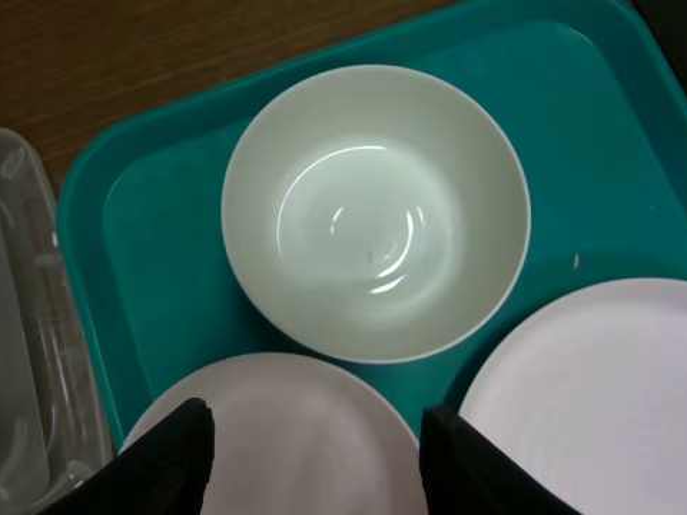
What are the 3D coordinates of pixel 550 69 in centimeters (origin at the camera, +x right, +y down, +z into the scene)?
(10.8, -9.8, 24.7)

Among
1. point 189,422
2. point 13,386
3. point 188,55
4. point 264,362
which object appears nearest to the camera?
point 189,422

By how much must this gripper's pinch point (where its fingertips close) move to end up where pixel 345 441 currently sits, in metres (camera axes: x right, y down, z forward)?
(0.006, 0.043, 0.099)

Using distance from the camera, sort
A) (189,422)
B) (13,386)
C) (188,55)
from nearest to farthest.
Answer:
1. (189,422)
2. (13,386)
3. (188,55)

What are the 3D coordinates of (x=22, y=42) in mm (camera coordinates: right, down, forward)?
(-176, -118, 244)

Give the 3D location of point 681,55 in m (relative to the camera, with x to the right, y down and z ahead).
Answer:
(0.172, -0.103, 0.243)

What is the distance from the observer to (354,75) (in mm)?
194

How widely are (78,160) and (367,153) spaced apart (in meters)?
0.138

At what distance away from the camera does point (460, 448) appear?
7.4 cm

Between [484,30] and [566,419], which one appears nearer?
[566,419]

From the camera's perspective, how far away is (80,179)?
0.709 feet

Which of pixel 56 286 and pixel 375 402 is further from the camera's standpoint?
pixel 56 286

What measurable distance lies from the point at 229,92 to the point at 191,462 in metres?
0.190

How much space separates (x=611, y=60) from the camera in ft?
0.811

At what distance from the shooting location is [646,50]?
9.33 inches

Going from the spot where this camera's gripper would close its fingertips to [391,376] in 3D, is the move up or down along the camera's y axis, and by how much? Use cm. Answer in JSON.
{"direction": "down", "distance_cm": 2.1}

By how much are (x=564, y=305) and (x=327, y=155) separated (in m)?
0.125

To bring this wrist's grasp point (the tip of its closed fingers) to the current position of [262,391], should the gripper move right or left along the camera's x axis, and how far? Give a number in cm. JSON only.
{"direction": "left", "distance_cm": 2.7}

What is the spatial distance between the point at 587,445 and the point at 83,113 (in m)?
0.296

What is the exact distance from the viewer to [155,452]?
2.68 inches

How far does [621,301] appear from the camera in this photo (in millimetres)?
212

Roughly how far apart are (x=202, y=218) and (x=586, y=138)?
19.8cm

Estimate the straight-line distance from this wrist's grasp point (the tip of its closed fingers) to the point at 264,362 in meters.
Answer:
0.083

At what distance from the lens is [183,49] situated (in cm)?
24.6

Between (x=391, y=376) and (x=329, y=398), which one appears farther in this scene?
(x=391, y=376)

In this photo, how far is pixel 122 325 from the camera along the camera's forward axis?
0.215 metres

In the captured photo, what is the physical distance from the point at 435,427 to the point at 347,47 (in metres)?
0.199
